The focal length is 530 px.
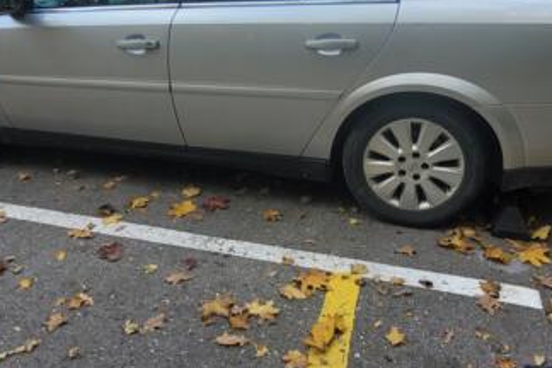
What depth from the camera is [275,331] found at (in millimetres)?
2319

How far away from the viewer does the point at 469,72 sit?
2609mm

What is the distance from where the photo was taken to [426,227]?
3021mm

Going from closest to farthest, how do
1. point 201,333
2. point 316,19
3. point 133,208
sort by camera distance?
point 201,333
point 316,19
point 133,208

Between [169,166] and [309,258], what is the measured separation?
155cm

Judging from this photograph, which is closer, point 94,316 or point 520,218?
point 94,316

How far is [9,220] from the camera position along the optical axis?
3214 millimetres

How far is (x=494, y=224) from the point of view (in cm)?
299

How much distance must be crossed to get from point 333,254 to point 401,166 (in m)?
0.61

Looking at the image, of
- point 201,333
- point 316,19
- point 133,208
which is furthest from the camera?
point 133,208

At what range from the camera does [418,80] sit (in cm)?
267

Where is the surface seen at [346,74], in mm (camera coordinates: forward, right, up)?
(2776, 375, 587)

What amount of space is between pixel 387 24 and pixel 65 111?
7.02 feet

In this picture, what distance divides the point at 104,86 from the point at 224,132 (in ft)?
2.66

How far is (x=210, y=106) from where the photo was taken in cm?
310

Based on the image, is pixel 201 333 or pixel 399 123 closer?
pixel 201 333

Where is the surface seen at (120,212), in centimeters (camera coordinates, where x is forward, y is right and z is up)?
(328, -93, -16)

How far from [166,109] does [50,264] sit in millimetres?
1061

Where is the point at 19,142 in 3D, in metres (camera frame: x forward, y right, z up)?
(3.77, -1.78, 0.30)

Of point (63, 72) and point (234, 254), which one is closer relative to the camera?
point (234, 254)

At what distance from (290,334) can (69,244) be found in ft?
4.55

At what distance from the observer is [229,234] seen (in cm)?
303

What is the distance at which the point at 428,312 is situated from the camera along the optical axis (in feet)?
7.85
